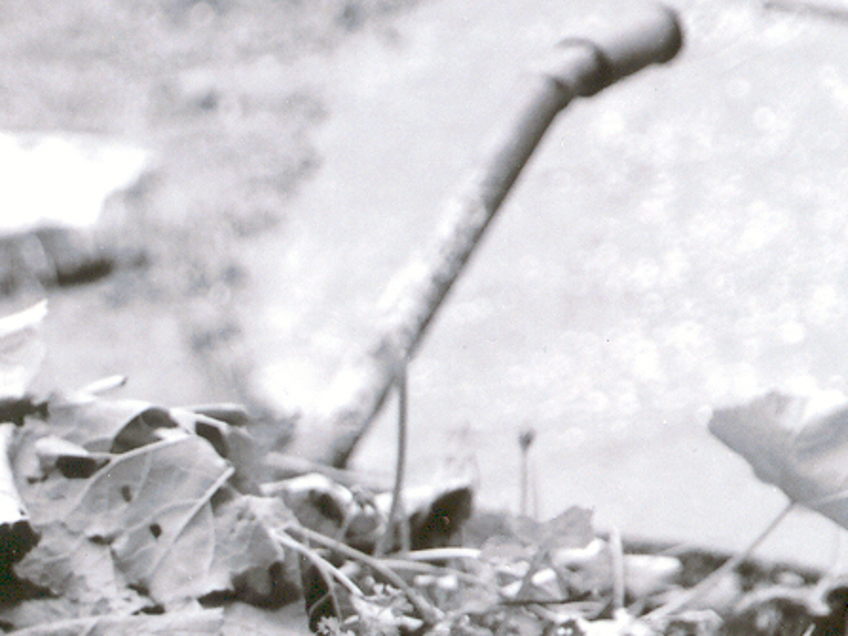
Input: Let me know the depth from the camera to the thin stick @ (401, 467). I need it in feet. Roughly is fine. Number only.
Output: 5
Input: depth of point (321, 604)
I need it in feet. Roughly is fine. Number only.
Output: 5
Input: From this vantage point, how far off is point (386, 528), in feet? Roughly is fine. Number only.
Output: 5
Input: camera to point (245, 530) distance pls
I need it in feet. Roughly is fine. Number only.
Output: 5
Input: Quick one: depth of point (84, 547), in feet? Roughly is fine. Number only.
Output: 5
